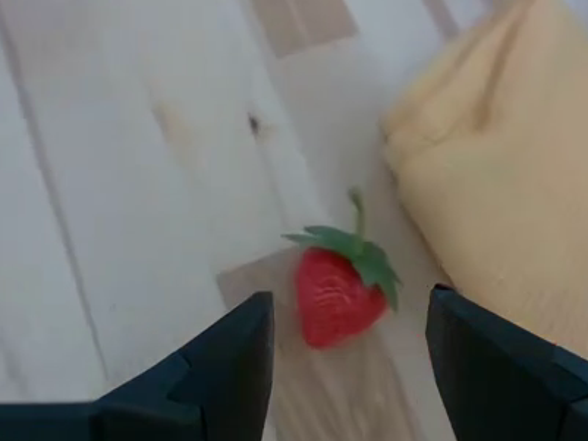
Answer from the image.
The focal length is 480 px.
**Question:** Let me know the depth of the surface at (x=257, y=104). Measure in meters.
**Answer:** 0.184 meters

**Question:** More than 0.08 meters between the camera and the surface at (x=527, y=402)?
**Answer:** no

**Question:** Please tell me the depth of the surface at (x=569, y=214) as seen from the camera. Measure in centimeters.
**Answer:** 16.2 centimeters

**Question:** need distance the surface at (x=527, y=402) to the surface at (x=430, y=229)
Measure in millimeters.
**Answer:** 99 millimeters

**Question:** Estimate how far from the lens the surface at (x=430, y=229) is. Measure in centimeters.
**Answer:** 16.0 centimeters

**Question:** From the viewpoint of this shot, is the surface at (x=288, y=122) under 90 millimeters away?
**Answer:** no

